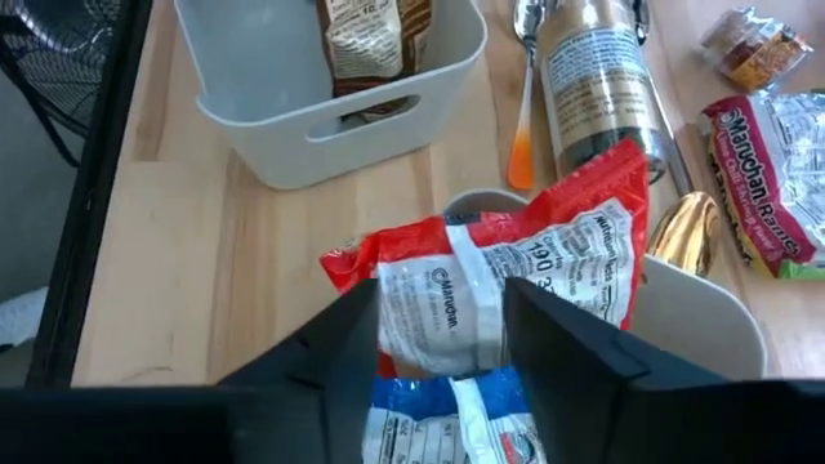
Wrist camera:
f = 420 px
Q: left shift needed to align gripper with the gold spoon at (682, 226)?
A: No
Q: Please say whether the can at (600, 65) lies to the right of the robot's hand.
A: Yes
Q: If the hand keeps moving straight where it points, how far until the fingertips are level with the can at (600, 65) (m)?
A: Around 0.156 metres to go.
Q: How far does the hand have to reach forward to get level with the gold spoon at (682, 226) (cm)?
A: 12.6 centimetres along the approach axis.
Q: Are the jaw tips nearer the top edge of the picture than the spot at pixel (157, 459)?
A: Yes.
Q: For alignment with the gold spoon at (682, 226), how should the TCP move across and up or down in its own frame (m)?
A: You'd move 0.143 metres to the right and 0.025 metres down.
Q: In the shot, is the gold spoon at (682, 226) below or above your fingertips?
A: In the shot, the gold spoon at (682, 226) is above the fingertips.
